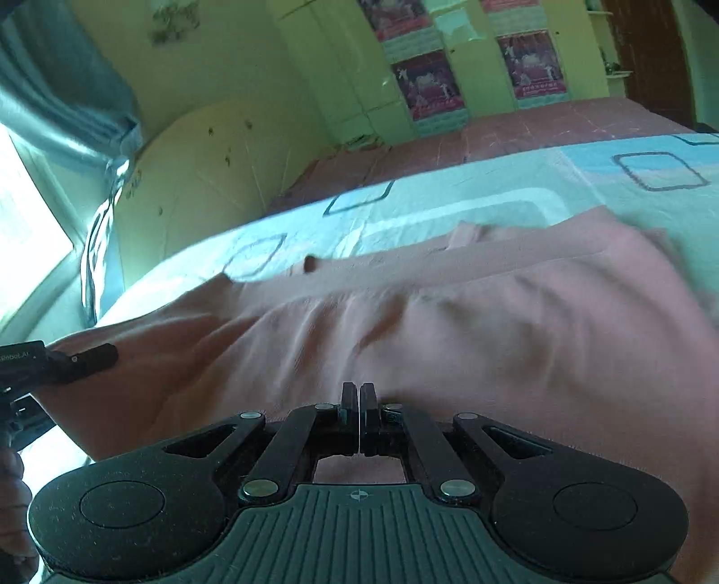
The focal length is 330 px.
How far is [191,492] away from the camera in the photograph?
1.98 inches

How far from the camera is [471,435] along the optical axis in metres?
0.076

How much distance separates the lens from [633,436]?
4.29 inches

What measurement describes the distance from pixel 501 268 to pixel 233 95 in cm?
173.0

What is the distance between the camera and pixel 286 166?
5.481 ft

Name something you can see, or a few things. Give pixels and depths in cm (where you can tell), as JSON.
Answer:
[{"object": "dark red cover", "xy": [538, 131], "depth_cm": 106.2}, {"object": "curtain", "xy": [67, 90]}]

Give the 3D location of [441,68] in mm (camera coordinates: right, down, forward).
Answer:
(531, -1579, 1737)

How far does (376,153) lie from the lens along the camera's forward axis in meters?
1.750

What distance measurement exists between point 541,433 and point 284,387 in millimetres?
156

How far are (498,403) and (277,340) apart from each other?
17.2 cm

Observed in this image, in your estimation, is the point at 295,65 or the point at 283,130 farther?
the point at 295,65

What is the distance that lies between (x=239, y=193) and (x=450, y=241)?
1291 mm

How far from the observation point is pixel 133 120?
2.466ft

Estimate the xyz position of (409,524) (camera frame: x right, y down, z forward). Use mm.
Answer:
(8, 36, 47)

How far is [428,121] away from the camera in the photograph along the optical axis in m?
2.021

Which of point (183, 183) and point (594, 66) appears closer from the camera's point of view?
point (183, 183)

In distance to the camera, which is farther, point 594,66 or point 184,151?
point 594,66

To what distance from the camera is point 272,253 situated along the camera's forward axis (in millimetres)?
462
